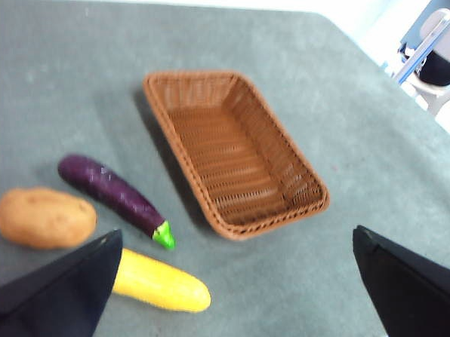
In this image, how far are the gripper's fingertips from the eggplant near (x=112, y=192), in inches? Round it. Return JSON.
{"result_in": 12}
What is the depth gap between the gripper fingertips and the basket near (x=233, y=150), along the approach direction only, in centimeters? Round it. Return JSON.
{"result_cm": 42}
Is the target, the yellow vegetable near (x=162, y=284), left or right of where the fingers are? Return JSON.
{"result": "left"}
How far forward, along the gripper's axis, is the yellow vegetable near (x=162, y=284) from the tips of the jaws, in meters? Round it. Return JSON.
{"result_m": 0.17}
